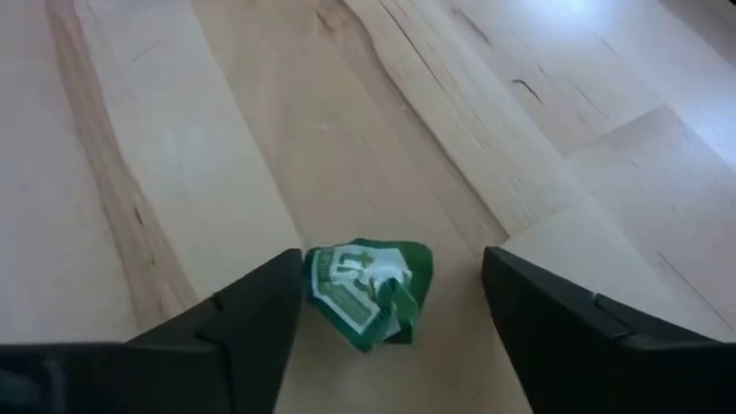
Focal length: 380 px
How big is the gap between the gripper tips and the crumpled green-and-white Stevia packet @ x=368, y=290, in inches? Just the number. 0.9
